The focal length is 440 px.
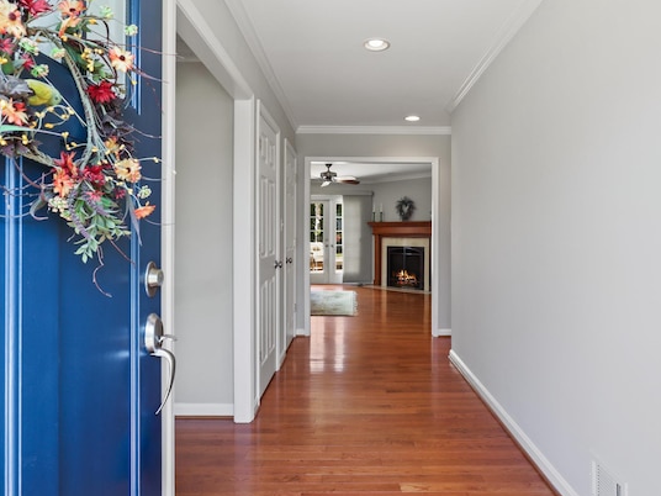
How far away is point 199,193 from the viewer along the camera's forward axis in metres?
2.76

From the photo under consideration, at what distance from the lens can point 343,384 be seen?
11.2ft

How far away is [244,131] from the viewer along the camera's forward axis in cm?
265

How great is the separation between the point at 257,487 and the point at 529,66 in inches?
97.0

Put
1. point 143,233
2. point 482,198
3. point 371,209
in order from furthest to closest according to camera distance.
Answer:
point 371,209 > point 482,198 > point 143,233

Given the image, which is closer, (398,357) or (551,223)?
(551,223)

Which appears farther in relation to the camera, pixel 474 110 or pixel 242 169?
pixel 474 110

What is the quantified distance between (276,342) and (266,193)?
1.25 metres

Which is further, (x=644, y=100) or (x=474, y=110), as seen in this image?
(x=474, y=110)

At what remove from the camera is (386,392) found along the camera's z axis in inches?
126

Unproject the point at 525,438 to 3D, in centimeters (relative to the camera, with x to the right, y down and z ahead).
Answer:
(103, 100, 225)

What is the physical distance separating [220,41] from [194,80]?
0.76 m

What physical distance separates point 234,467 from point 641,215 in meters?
2.09

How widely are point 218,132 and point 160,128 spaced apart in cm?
154

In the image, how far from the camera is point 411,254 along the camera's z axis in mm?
8693

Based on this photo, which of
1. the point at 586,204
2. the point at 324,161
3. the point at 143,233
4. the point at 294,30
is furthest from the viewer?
the point at 324,161

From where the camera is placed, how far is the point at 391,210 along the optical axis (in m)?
9.03

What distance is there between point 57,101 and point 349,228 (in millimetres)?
8926

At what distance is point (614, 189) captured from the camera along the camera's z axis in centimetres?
146

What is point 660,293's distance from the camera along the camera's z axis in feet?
4.11

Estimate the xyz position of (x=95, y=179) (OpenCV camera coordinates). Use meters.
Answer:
(-0.39, -0.11, 0.75)

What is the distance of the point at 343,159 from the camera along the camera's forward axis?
4854 mm

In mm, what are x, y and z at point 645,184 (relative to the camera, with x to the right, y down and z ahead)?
(982, -198, 1306)
